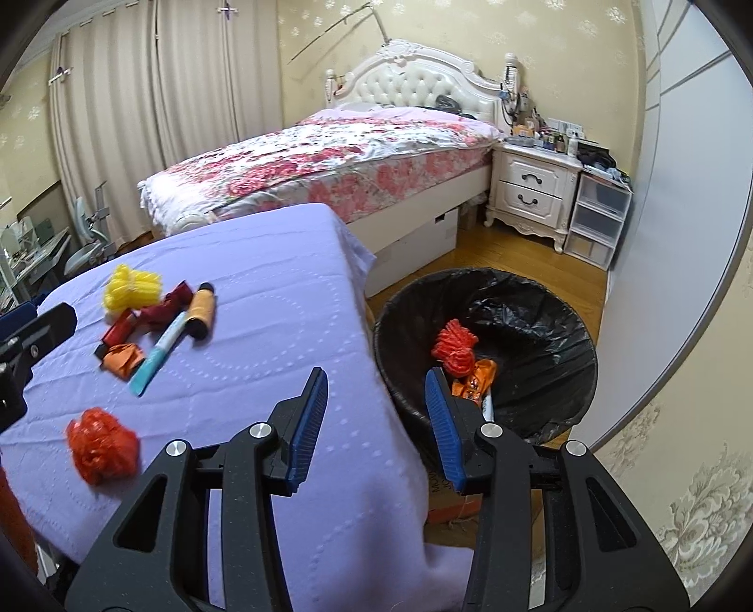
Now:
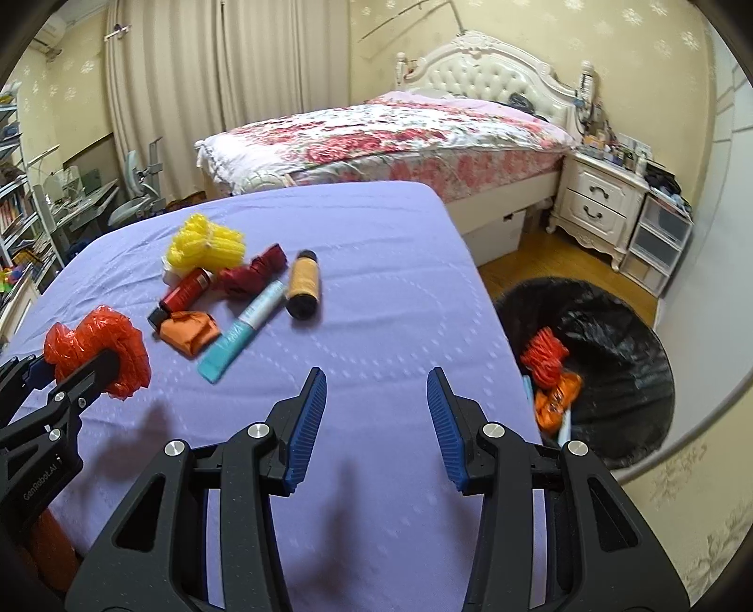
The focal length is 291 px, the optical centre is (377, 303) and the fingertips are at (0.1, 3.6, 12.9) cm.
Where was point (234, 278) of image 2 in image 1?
[149, 314]
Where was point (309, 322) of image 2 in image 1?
[204, 341]
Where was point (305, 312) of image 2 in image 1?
[200, 333]
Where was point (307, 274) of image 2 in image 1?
[200, 303]
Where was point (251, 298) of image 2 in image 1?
[165, 328]
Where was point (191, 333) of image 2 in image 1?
[123, 360]
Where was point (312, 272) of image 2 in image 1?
[205, 300]
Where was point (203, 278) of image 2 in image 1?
[132, 316]
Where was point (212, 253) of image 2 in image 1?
[135, 295]
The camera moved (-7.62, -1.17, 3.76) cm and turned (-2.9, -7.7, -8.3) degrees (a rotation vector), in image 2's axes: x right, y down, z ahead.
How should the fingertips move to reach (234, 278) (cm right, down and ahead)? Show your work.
Match in image 1: (149, 314)
Lens distortion: too large to triangulate
Estimated depth ≈ 20.8 cm
Right of the camera ≈ -11.2 cm
Down from the camera ≈ -1.9 cm
From the fingertips = (right, down, depth) - fingertips = (-11.2, -1.9, 20.8) - (0.1, 3.6, 12.9) = (-11.3, -5.5, 7.9) cm
Between the fingers? no
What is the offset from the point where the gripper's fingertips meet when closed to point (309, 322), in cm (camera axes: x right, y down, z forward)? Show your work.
Match in image 1: (204, 341)
Lens distortion: too large to triangulate
Estimated depth ≈ 20.6 cm
Right of the camera = (x - centre x) · depth / focal length = (309 - 377) · 20.6 / 291 = -4.8 cm
Down from the camera = (y - centre y) · depth / focal length = (322 - 303) · 20.6 / 291 = 1.3 cm
From the fingertips = (right, down, depth) - fingertips = (-4.8, 1.3, 20.6) - (0.1, 3.6, 12.9) = (-4.9, -2.3, 7.7) cm
Between the fingers? no
